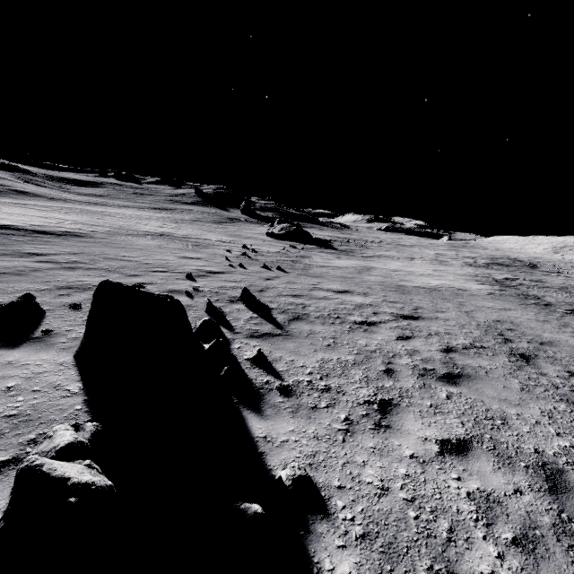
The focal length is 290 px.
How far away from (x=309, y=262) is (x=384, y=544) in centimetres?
1722

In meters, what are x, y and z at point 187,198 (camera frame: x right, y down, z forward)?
(-27.09, -24.14, 78.44)

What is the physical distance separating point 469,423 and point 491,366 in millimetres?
3128

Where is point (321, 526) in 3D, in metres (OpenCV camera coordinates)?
(0.32, 2.24, 2.69)

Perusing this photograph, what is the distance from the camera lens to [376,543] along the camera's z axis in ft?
8.58

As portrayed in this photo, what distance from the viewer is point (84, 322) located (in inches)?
241

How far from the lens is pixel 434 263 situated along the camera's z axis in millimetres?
29078

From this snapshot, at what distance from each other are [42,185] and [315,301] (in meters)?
77.9

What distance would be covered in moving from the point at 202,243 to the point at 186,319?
53.9ft

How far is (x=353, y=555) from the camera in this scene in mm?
2488

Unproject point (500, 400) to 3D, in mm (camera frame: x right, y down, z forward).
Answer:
(4079, 2163, 5473)

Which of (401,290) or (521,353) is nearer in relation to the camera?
(521,353)

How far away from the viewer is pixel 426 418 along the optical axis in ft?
15.0

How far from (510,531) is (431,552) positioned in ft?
3.32

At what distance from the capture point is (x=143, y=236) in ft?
65.0

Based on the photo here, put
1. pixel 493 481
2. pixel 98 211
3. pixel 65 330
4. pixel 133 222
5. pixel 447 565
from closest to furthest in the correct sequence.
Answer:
pixel 447 565, pixel 493 481, pixel 65 330, pixel 133 222, pixel 98 211

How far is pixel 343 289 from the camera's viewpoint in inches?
506

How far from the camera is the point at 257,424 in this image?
389 centimetres

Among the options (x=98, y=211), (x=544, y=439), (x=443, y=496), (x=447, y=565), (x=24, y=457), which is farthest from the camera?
(x=98, y=211)

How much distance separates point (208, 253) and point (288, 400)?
13729mm

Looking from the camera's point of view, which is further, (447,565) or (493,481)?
(493,481)

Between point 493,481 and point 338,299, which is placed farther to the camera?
point 338,299

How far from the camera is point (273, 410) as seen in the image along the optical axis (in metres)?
4.23
